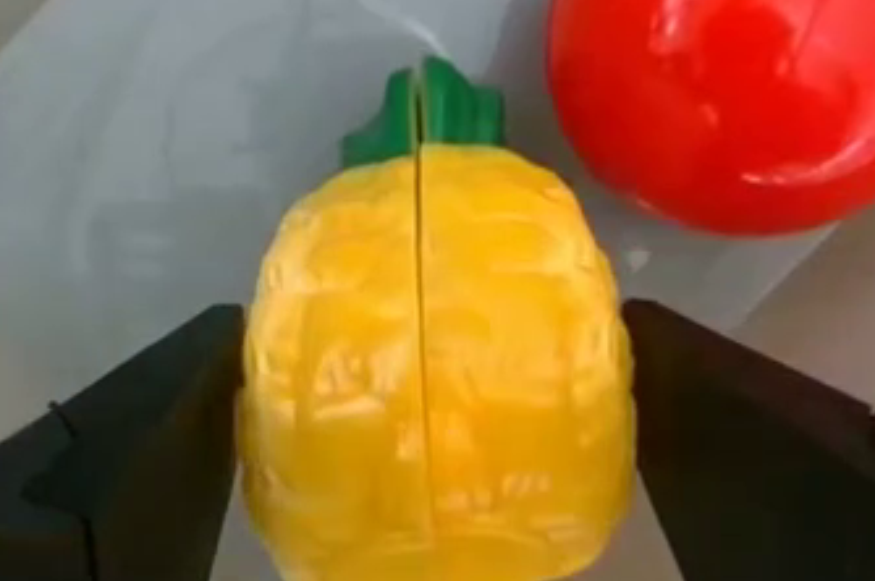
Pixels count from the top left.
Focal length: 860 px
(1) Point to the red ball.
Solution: column 763, row 27
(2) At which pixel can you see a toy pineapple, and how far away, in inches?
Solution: column 428, row 372, 3.4 in
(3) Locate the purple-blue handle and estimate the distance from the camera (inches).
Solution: Purple-blue handle not visible
